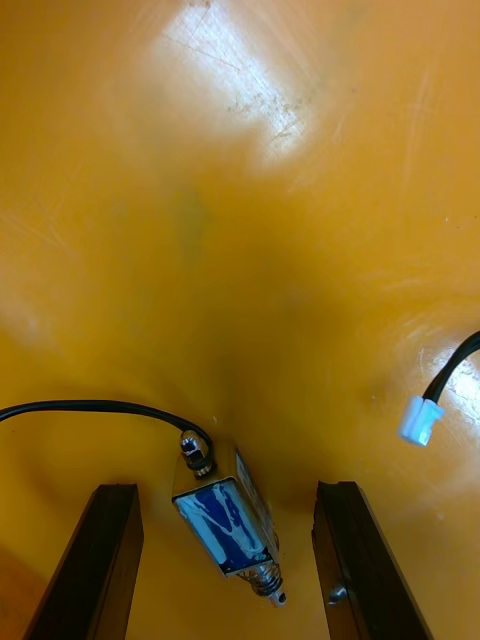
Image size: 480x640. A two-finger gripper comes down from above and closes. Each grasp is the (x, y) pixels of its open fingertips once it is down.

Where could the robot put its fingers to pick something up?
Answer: [[171, 542], [309, 490]]

